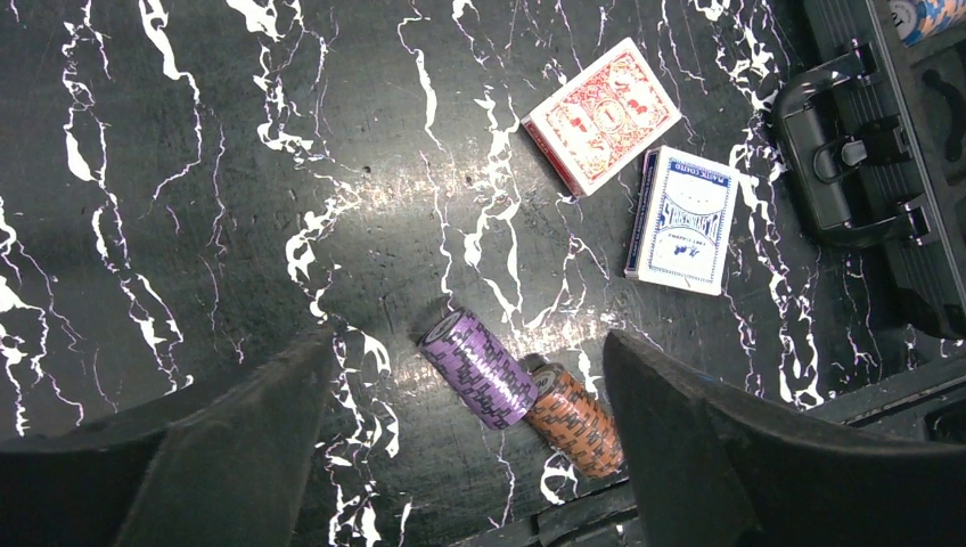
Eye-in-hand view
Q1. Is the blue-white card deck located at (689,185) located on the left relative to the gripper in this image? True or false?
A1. False

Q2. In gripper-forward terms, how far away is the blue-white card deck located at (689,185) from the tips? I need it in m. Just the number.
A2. 0.181

